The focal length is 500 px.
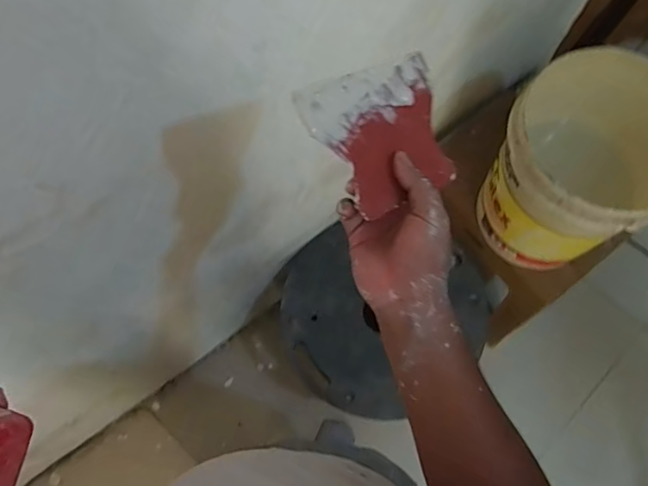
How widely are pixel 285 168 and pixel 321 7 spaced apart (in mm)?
322

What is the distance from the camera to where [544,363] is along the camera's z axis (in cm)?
166.1

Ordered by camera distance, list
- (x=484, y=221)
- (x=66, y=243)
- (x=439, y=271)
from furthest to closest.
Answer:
(x=484, y=221) > (x=66, y=243) > (x=439, y=271)

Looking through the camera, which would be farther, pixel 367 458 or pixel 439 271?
pixel 367 458

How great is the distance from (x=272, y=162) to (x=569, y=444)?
1261mm

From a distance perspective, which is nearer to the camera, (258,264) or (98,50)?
(98,50)

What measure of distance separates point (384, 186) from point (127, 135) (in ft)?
1.12

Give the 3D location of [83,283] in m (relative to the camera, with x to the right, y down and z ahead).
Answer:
(-0.359, 0.062, 0.781)

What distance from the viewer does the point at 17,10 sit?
1.356 feet

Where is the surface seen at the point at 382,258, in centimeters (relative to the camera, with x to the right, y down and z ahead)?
(4.7, 1.2, 39.7)

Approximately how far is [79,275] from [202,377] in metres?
0.83

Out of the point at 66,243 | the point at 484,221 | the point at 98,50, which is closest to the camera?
the point at 98,50

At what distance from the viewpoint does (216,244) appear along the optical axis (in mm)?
964

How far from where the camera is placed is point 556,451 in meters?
1.47

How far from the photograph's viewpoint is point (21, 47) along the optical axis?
43.7cm

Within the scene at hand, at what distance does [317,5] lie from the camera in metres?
0.62

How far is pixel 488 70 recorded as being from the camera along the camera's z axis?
45.11 inches

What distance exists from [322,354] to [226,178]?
55.3 centimetres

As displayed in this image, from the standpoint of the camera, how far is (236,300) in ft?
4.24

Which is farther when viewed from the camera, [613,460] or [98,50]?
[613,460]

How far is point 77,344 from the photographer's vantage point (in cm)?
90.1

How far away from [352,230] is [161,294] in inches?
25.08

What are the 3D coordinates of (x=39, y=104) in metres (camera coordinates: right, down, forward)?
(-0.258, -0.125, 0.489)
